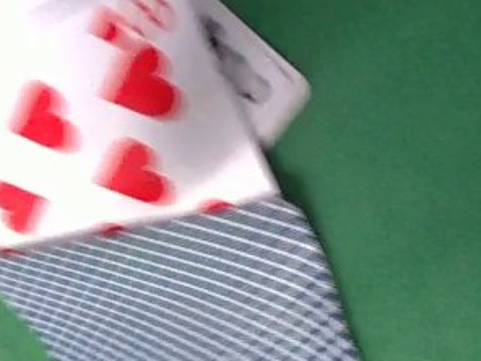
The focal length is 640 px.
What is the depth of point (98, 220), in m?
0.128
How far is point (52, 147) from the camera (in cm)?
12.3
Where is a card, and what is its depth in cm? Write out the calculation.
Position in the image: (103, 121)
Edges: (34, 24), (109, 227)
Size in pixels = sqrt((109 - 34)**2 + (227 - 24)**2) = 216 px
Actual size ~ 4.0 cm
Depth = focal length * actual size / size in pixels = 640 * 4.0 / 216 = 11.9 cm
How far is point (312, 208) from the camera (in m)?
0.114
